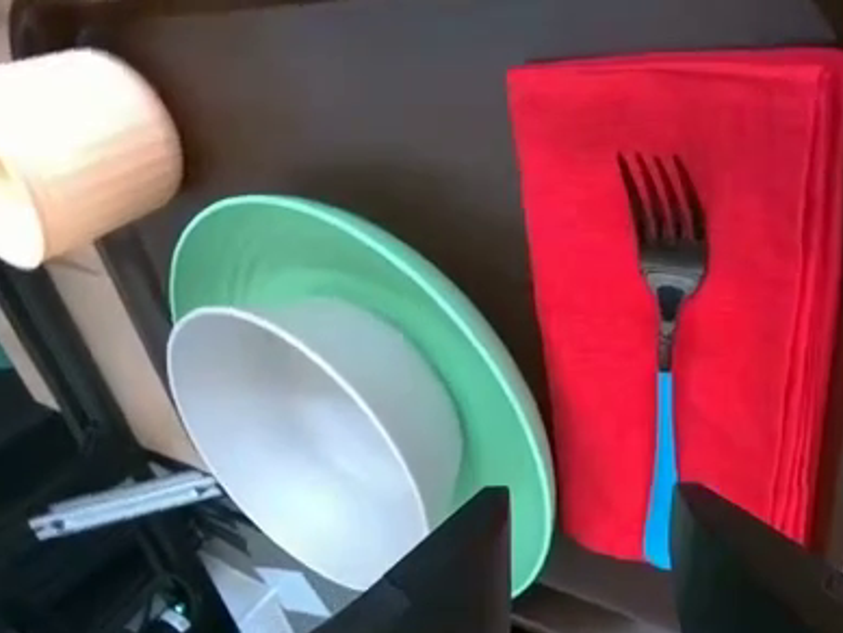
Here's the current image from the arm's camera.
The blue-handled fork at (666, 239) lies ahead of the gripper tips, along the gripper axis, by 158 mm.
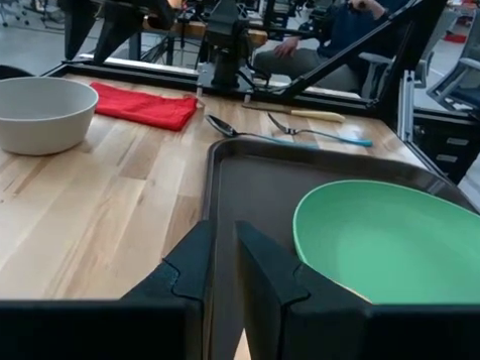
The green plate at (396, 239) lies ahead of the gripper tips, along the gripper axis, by 236 mm.
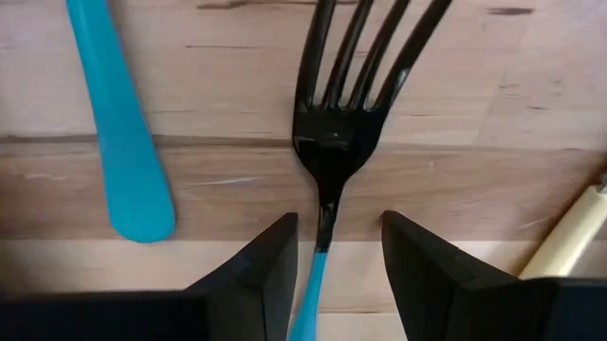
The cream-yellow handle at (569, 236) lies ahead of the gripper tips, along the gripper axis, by 6 mm.
